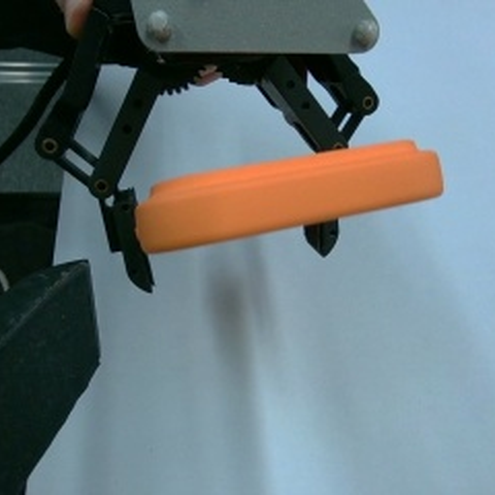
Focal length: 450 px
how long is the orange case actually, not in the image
approx. 7.2 centimetres
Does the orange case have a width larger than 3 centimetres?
no
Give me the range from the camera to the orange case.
approx. 9.5 centimetres
